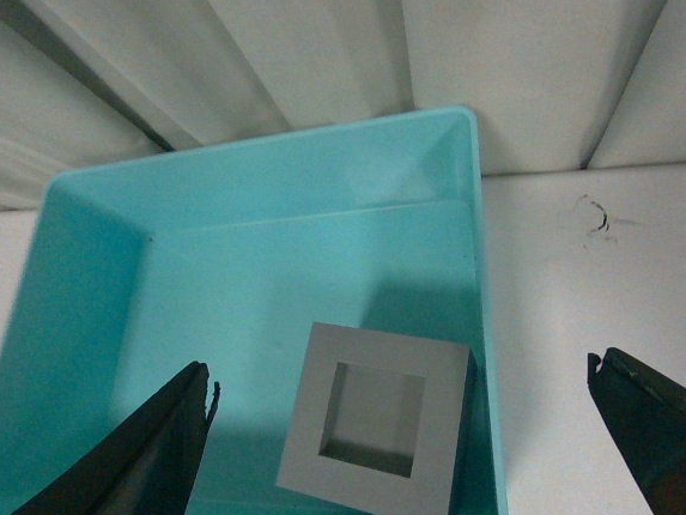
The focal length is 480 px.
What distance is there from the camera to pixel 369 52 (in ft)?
0.804

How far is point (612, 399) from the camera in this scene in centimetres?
9.4

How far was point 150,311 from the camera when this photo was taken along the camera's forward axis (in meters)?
0.418

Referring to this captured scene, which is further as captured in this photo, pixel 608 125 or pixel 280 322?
pixel 280 322

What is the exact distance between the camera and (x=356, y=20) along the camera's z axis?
0.224 m

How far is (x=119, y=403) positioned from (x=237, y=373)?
10.9cm

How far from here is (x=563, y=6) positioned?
8.26 inches

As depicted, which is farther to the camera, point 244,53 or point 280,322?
point 280,322

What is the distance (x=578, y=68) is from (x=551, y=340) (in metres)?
0.168

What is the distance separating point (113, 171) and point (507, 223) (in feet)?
0.958

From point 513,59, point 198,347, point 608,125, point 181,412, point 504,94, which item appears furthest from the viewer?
point 198,347

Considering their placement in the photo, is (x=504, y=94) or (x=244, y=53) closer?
(x=244, y=53)

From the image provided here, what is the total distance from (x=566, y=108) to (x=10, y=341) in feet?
1.273

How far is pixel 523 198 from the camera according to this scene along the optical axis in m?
0.353

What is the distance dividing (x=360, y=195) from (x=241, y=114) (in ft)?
0.356

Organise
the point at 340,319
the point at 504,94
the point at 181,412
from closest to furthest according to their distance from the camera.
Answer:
the point at 181,412, the point at 504,94, the point at 340,319

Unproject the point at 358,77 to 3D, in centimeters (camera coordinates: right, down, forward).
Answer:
(0.8, -9.9, 26.1)

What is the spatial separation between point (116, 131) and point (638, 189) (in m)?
0.369

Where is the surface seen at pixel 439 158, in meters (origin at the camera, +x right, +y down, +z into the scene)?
(0.064, -0.066, 0.317)

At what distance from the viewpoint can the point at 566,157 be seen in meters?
0.336

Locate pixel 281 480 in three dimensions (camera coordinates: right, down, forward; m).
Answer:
(-0.032, 0.118, 0.251)

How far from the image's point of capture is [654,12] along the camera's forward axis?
215 millimetres

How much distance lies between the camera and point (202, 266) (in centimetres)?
41.8
